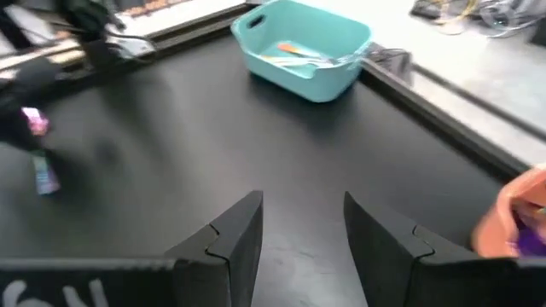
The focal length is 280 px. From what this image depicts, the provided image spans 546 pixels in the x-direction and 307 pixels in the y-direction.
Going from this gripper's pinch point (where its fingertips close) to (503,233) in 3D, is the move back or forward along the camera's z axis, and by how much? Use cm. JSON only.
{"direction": "forward", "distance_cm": 12.7}

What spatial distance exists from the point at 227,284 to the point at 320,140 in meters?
0.348

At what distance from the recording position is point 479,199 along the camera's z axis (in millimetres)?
330

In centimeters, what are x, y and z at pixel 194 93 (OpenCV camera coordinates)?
(-14.1, -10.5, 47.2)

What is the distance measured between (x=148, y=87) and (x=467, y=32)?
98.17 inches

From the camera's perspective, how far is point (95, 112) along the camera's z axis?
1.477 ft

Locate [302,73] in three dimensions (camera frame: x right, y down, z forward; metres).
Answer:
(0.043, -0.141, 0.480)

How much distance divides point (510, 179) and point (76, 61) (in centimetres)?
71.8

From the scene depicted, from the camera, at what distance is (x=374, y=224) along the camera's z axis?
80 mm

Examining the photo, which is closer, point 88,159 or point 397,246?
point 397,246

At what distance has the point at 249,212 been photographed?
0.272 feet

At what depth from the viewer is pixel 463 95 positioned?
1.684 meters

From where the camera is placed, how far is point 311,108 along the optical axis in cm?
44.0

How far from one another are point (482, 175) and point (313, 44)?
34.7 cm

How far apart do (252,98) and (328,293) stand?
31.2 cm

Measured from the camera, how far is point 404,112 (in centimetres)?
42.6

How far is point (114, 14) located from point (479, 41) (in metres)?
2.436

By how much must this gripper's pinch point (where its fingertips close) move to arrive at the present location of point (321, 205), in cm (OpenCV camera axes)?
(4.2, 4.3, 22.5)

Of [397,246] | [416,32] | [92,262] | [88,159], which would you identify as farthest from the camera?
[416,32]

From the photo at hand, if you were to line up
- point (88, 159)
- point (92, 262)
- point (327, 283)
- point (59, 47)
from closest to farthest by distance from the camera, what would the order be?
point (92, 262) → point (327, 283) → point (88, 159) → point (59, 47)

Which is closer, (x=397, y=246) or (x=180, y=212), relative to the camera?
(x=397, y=246)

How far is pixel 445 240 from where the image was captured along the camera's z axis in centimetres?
6.7

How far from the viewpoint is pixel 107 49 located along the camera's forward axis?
0.485 m

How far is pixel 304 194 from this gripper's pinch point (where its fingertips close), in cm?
23.8

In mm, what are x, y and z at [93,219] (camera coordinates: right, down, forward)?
(-222, 78, 331)

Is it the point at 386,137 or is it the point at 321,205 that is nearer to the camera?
the point at 321,205

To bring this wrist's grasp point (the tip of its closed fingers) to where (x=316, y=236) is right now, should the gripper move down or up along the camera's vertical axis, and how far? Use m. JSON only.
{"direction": "down", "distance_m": 0.073}
